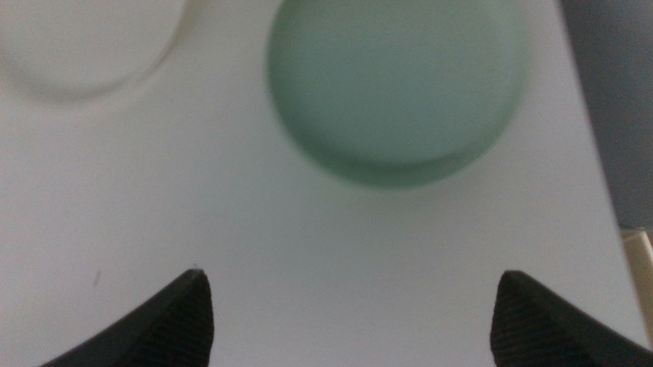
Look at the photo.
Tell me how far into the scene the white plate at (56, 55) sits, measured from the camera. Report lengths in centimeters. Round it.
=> 36 centimetres.
